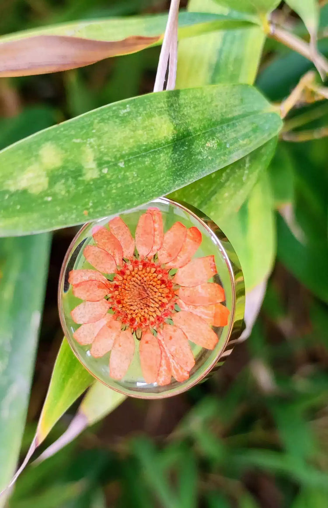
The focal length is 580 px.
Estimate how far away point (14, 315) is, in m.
0.120
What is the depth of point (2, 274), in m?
0.128
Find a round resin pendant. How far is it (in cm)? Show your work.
Position in the image: (151, 298)
Opposite edges: (134, 395), (168, 199)
Apparent size = √((168 − 134)² + (395 − 199)²) = 199 px
Real size ≈ 3.0 cm
Depth = focal length × real size ÷ apparent size = 580 × 3.0 ÷ 199 = 8.7 cm
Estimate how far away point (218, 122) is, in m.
0.090
